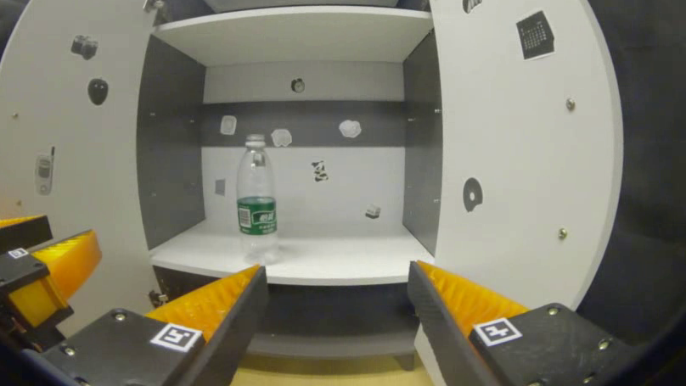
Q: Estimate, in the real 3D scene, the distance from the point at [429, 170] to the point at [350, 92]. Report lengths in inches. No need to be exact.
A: I'd say 11 in.
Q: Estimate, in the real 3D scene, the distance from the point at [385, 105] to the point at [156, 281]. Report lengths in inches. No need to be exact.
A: I'd say 25 in.
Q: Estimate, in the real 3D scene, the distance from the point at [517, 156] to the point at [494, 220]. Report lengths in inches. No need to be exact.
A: I'd say 3 in.
